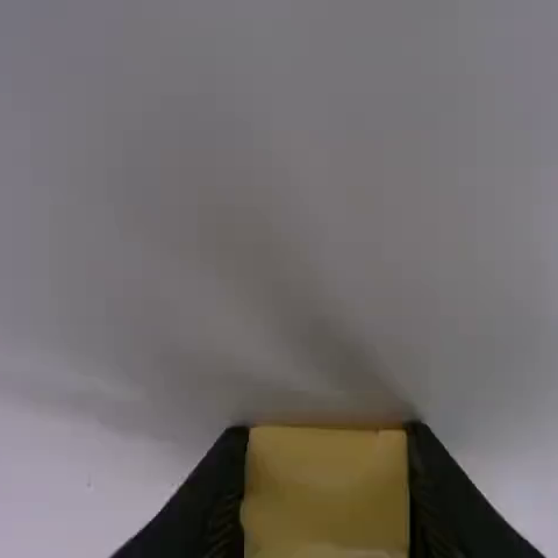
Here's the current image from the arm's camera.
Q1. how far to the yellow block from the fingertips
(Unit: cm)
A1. 1.1

